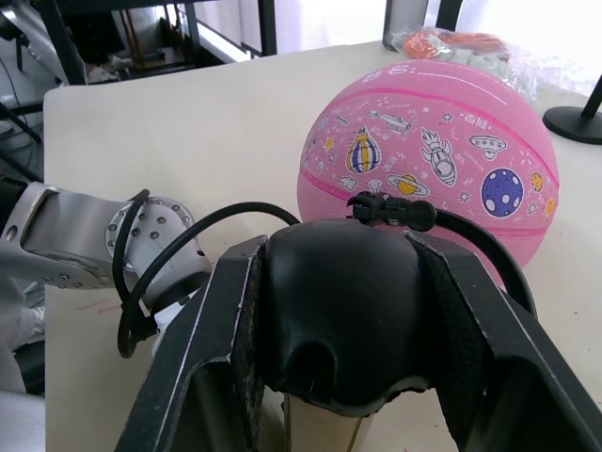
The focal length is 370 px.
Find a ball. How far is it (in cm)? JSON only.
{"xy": [437, 132], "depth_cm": 20.6}
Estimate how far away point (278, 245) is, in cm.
8.0
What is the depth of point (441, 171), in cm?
20.4
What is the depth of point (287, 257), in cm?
7.5
